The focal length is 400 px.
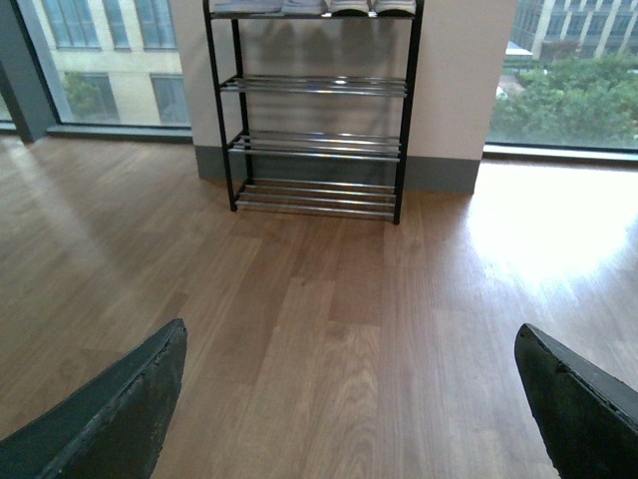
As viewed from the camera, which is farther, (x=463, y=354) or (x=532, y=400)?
(x=463, y=354)

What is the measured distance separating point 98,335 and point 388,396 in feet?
1.908

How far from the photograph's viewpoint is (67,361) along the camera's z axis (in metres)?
0.741

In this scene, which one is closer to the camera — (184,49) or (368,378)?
(368,378)

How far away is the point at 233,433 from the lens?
62.1cm

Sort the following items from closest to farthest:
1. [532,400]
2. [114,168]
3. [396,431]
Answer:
[532,400], [396,431], [114,168]

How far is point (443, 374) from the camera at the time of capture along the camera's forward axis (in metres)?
0.704

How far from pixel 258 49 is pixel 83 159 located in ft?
2.906

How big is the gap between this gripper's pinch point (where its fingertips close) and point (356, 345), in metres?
0.687

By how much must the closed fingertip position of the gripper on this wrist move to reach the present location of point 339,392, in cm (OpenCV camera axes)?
(2.6, 23.1, 57.6)

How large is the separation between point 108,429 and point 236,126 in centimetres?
126.5

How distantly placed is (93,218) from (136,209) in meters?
0.121

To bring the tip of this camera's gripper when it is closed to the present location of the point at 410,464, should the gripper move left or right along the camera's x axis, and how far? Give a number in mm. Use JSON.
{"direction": "right", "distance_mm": 125}

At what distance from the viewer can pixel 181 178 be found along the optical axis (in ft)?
4.518

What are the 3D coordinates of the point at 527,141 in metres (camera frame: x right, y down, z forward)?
(0.740, -0.366, 1.399)

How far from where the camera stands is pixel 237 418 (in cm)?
64.1

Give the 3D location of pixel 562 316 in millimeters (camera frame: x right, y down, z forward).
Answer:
(505, 151, 817)

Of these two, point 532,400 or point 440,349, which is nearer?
point 532,400

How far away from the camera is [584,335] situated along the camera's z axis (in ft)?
2.535

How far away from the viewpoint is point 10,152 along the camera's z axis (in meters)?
1.578

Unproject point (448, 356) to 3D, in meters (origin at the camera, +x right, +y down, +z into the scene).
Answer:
(0.239, 0.209, 0.736)

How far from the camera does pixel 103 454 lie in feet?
0.220

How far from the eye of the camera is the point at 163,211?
119.7cm

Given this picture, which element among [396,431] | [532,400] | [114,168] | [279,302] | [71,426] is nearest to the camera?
[71,426]

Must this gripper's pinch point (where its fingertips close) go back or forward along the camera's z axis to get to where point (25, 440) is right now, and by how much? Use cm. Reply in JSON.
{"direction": "back", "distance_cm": 3.9}

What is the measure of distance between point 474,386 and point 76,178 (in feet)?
4.639

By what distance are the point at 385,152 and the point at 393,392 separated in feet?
2.347
